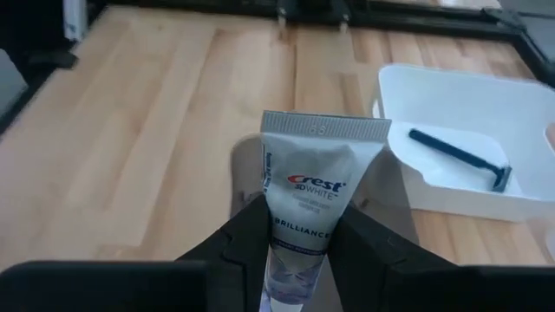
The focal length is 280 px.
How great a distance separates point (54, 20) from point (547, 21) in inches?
33.24

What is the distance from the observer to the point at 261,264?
82 millimetres

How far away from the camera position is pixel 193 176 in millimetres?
303

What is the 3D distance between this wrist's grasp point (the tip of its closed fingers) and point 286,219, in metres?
0.022

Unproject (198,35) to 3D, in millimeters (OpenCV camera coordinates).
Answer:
(-123, -196, 450)

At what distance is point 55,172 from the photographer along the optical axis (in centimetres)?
29.4

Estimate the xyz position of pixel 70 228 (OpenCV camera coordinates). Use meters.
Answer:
(-0.192, 0.067, 0.262)

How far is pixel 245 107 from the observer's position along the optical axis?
367 mm

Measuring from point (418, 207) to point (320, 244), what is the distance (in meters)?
0.246

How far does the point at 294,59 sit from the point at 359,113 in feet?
0.449

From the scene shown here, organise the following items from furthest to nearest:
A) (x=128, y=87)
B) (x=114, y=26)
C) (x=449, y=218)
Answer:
(x=114, y=26) > (x=128, y=87) > (x=449, y=218)

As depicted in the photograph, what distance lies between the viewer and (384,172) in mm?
249

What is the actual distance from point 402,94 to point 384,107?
82 mm

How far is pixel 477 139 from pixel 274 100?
10.40 inches

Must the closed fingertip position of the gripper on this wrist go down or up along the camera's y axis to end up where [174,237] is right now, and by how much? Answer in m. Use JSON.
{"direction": "down", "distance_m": 0.057}

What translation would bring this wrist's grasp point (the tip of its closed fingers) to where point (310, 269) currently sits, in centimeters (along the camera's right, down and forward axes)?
(0.2, 1.9, -1.5)

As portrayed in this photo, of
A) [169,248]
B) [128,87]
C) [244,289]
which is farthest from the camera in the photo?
[128,87]

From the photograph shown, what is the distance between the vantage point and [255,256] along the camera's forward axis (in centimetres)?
7.1

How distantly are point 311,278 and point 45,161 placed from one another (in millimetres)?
332

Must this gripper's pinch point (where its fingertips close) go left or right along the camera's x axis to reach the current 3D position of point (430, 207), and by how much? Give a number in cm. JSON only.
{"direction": "right", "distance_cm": 15.1}

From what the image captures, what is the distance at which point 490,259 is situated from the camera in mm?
271

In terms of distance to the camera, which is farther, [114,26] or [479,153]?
[114,26]

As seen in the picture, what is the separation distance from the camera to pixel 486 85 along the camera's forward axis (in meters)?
0.312

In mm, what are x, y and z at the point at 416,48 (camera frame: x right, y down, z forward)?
(239, -185, 470)

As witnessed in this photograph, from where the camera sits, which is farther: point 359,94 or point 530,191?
point 359,94

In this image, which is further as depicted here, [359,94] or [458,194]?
[359,94]

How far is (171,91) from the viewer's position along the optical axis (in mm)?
374
